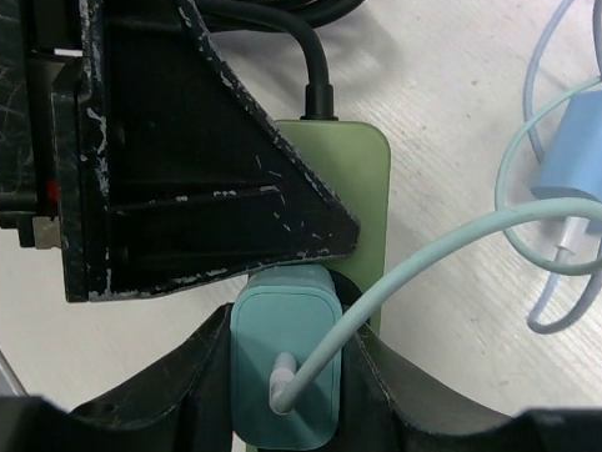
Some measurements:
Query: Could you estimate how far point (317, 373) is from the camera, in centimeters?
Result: 11.3cm.
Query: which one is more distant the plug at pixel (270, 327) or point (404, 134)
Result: It's point (404, 134).
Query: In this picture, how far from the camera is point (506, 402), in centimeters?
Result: It's roughly 21.2cm from the lens.
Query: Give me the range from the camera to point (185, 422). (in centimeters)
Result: Estimated at 7.4cm.
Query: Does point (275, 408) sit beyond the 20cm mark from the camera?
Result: no
